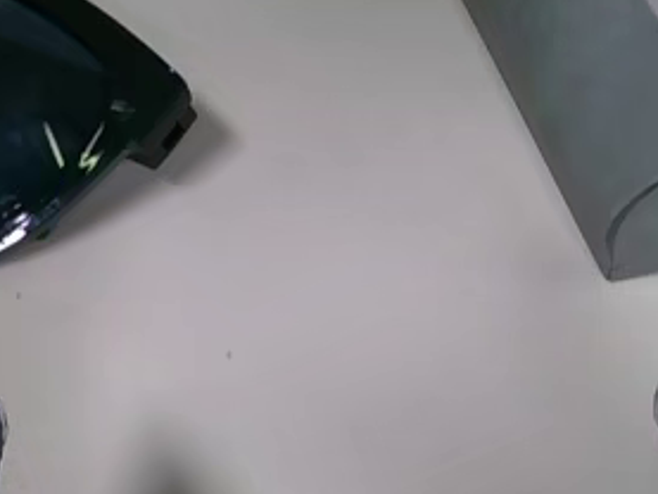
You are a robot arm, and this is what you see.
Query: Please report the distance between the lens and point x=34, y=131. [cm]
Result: about 15.8 centimeters
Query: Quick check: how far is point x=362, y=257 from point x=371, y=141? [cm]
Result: about 2.9 centimeters
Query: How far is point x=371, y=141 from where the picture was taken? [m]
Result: about 0.184 meters
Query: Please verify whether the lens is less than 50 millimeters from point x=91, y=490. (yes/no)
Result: no
